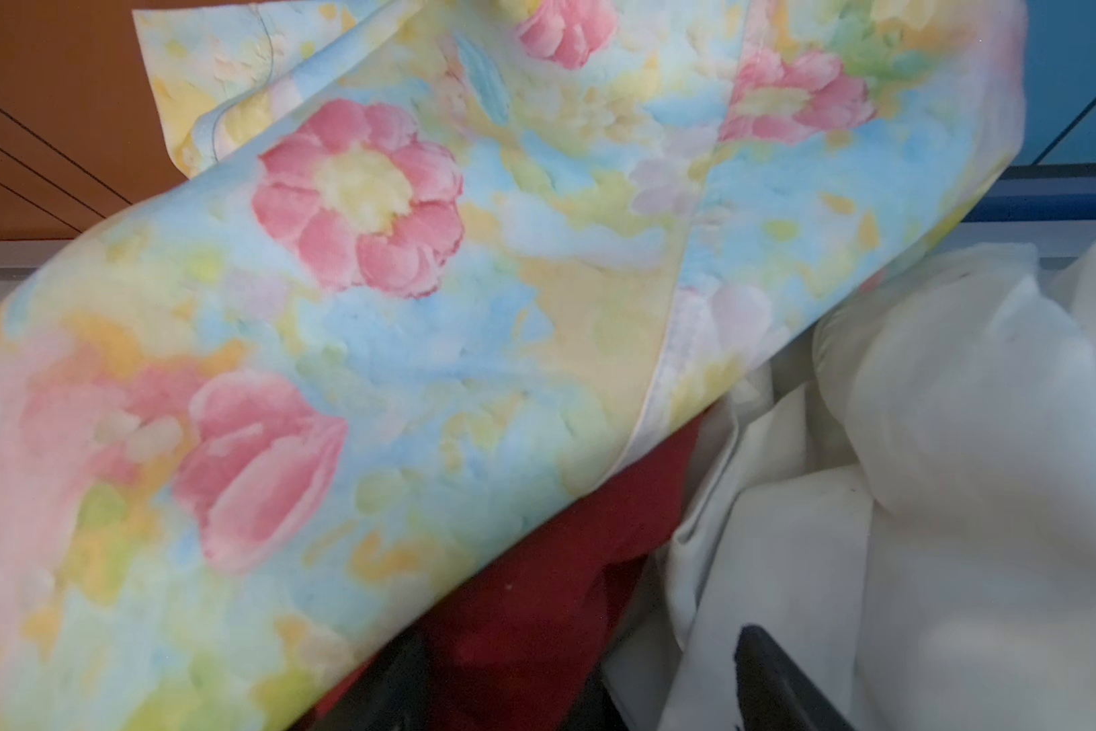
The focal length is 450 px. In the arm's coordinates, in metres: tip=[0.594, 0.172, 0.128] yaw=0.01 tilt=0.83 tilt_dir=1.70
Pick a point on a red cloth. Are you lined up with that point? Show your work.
Red cloth: pixel (566, 553)
Spot straight below the gripper: (576, 649)
Gap right in the image ≈ -0.001 m
Gap up in the image ≈ 0.017 m
Image right, in the arm's axes = (cos(yaw), sin(yaw)) = (cos(0.01), sin(0.01)) = (1.000, 0.010)
Image up, in the arm's axes = (-sin(yaw), cos(yaw)) = (-0.010, 1.000)
Move = gap right × image right + gap up × image up = -0.001 × (1.000, 0.010) + 0.017 × (-0.010, 1.000) = (-0.001, 0.017) m
Goal = tip + move = (0.594, 0.172) + (-0.001, 0.017) = (0.593, 0.189) m
Length of the move = √((-0.001)² + 0.017²) = 0.017 m
Lined up (within 0.02 m)? 0.017 < 0.02, so yes
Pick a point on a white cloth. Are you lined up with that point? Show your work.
White cloth: pixel (997, 523)
Spot straight below the gripper: (576, 649)
Gap right in the image ≈ 0.084 m
Gap up in the image ≈ 0.021 m
Image right, in the arm's axes = (cos(yaw), sin(yaw)) = (cos(0.01), sin(0.01)) = (1.000, 0.010)
Image up, in the arm's axes = (-sin(yaw), cos(yaw)) = (-0.010, 1.000)
Move = gap right × image right + gap up × image up = 0.084 × (1.000, 0.010) + 0.021 × (-0.010, 1.000) = (0.084, 0.022) m
Goal = tip + move = (0.594, 0.172) + (0.084, 0.022) = (0.678, 0.194) m
Length of the move = √(0.084² + 0.022²) = 0.087 m
Lined up (within 0.02 m)? 0.087 ≥ 0.02, so no
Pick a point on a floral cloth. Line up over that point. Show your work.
Floral cloth: pixel (369, 315)
Spot straight below the gripper: (576, 649)
Gap right in the image ≈ -0.040 m
Gap up in the image ≈ 0.062 m
Image right, in the arm's axes = (cos(yaw), sin(yaw)) = (cos(0.01), sin(0.01)) = (1.000, 0.010)
Image up, in the arm's axes = (-sin(yaw), cos(yaw)) = (-0.010, 1.000)
Move = gap right × image right + gap up × image up = -0.040 × (1.000, 0.010) + 0.062 × (-0.010, 1.000) = (-0.041, 0.062) m
Goal = tip + move = (0.594, 0.172) + (-0.041, 0.062) = (0.553, 0.234) m
Length of the move = √((-0.041)² + 0.062²) = 0.074 m
Lined up already (within 0.02 m)? 0.074 ≥ 0.02, so no
